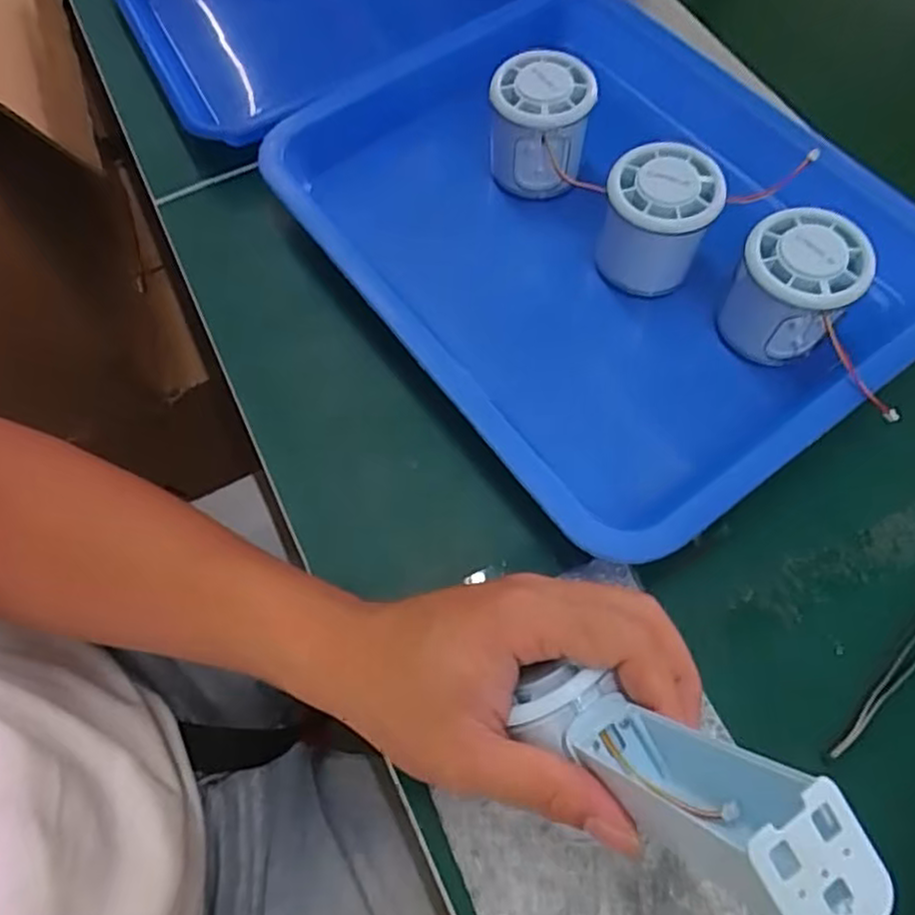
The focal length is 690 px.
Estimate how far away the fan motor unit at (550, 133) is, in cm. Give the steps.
Edge pixels: (543, 49), (543, 199)
Physical size ≈ 8.6 cm
Apparent size = 199 - 49 = 150 px
Depth = focal length * physical size / apparent size = 690 * 8.6 / 150 = 39.6 cm
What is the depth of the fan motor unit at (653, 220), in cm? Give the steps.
Edge pixels: (659, 142), (659, 296)
Physical size ≈ 8.2 cm
Apparent size = 296 - 142 = 154 px
Depth = focal length * physical size / apparent size = 690 * 8.2 / 154 = 36.7 cm
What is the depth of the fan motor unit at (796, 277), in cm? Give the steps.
Edge pixels: (849, 219), (727, 346)
Physical size ≈ 8.8 cm
Apparent size = sqrt((849 - 727)^2 + (346 - 219)^2) = 176 px
Depth = focal length * physical size / apparent size = 690 * 8.8 / 176 = 34.5 cm
